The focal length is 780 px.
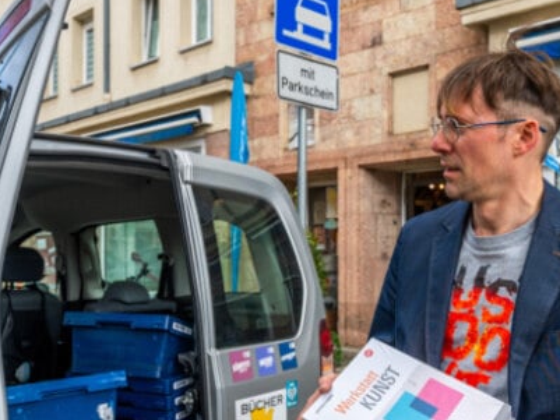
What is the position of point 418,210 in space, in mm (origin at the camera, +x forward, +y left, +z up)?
(10098, -1803, -12)

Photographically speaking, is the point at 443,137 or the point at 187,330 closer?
the point at 443,137

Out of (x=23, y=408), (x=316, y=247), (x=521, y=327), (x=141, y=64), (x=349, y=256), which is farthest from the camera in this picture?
(x=141, y=64)

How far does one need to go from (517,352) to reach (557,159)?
655 centimetres

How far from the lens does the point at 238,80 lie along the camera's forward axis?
7.58 metres

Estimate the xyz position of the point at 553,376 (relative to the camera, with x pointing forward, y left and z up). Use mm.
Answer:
(1498, -540, -328)

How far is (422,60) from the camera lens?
923 cm

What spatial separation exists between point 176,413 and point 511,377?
1815mm

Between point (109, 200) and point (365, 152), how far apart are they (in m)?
5.86

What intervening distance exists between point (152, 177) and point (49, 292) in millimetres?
1238

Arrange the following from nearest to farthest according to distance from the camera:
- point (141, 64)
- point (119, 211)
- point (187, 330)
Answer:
point (187, 330) < point (119, 211) < point (141, 64)

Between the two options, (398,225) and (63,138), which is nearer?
(63,138)

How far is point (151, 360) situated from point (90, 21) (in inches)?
544

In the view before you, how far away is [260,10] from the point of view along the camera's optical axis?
11480 millimetres

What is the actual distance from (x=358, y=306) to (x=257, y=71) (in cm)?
383

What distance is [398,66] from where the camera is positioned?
9.47 m

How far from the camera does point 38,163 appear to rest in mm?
2788

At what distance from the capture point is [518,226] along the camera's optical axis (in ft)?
5.51

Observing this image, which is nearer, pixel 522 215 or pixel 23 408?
pixel 522 215

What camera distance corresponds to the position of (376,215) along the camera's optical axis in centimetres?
985

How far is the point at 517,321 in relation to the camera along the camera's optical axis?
60.4 inches

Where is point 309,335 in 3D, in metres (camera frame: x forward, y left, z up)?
(3.33, -0.13, -0.55)

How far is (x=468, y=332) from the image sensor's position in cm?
166
